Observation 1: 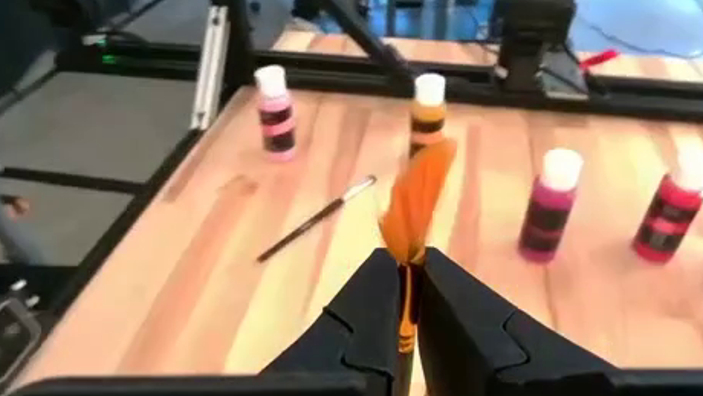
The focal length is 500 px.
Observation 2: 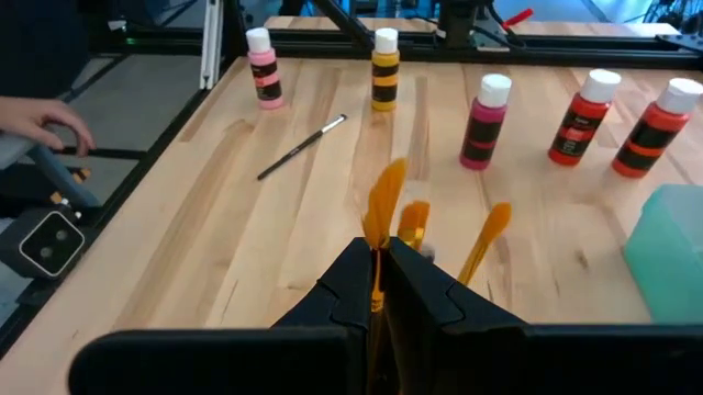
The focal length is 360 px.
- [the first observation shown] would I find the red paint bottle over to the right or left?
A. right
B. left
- A. right
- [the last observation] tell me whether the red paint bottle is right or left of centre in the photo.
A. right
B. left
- A. right
